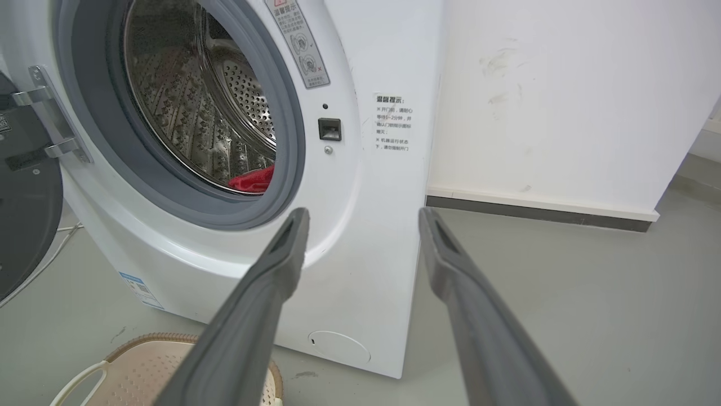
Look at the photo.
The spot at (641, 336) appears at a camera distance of 55 centimetres.
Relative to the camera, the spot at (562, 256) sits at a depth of 75 centimetres.
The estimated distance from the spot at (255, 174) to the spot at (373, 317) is 32 centimetres.
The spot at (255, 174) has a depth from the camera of 50 centimetres.
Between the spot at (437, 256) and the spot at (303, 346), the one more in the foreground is the spot at (437, 256).
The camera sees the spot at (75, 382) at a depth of 36 centimetres.
